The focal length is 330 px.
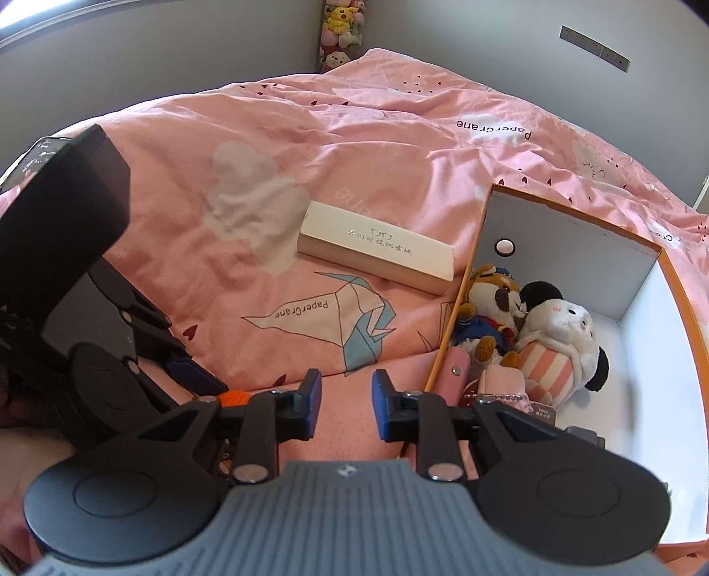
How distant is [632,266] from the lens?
0.268 m

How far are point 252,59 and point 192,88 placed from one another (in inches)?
16.62

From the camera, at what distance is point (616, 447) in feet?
0.664

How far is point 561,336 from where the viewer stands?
0.224 meters

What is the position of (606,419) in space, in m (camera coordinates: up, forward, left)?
(-0.114, 0.226, -0.242)

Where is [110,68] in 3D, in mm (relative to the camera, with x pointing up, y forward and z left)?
(912, 815, 947)

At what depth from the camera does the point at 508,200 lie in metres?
0.303

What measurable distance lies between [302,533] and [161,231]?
277 millimetres

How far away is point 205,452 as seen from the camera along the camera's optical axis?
6.5 centimetres

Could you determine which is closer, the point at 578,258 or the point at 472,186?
the point at 578,258

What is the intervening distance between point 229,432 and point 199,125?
0.324 m

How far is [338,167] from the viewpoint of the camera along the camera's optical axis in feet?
1.247

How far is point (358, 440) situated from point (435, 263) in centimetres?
19.0

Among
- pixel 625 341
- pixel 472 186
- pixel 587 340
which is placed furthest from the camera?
pixel 472 186

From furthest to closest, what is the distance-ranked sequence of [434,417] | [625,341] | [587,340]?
[625,341], [587,340], [434,417]

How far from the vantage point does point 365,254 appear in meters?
0.319

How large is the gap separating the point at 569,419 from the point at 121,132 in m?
0.494

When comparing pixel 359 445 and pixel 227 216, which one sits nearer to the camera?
pixel 359 445

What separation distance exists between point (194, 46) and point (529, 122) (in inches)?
56.84

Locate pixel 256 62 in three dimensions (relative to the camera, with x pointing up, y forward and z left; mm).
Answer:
(1299, 1445, 507)

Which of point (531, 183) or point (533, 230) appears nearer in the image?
point (533, 230)

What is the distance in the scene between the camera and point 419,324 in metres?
0.308

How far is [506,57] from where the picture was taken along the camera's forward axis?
141.0 centimetres
